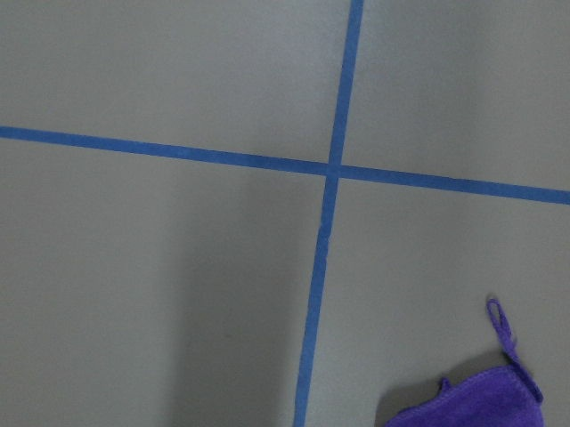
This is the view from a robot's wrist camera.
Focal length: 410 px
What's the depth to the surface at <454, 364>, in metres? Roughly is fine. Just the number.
0.31

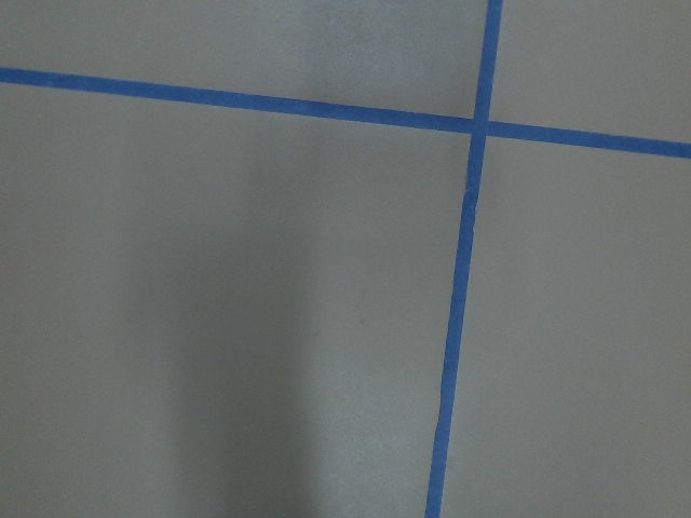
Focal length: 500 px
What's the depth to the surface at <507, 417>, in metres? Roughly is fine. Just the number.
0.34

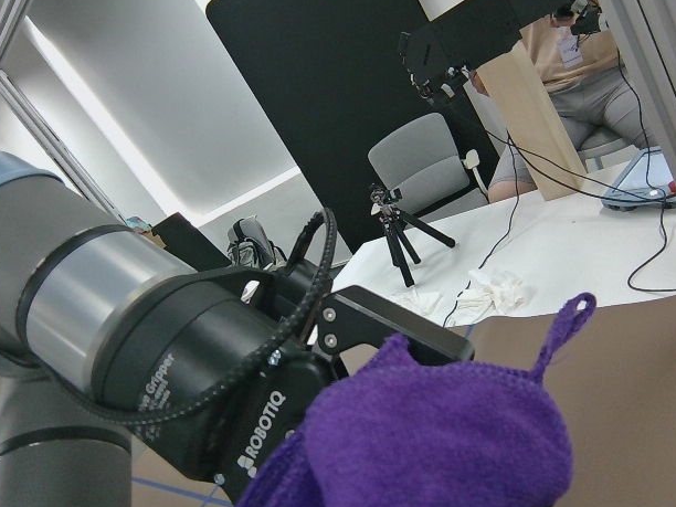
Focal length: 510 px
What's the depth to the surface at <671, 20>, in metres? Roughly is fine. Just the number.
0.49

